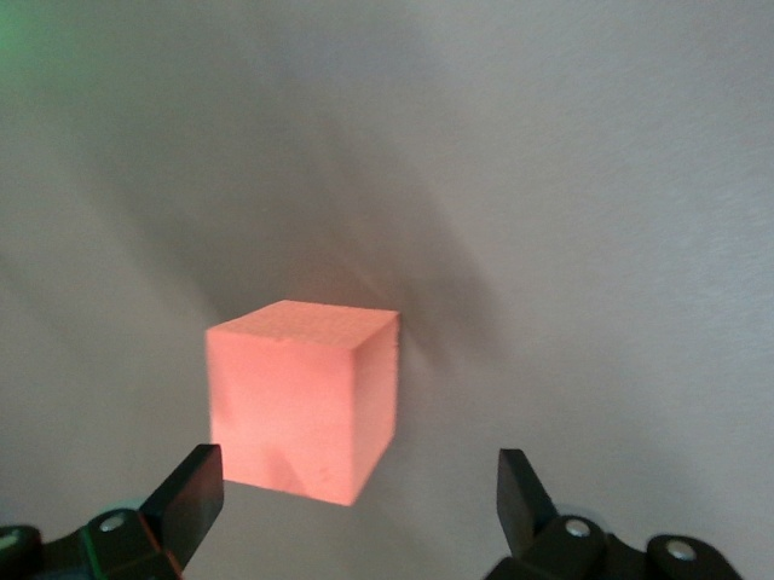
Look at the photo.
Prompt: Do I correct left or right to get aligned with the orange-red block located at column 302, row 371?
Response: left

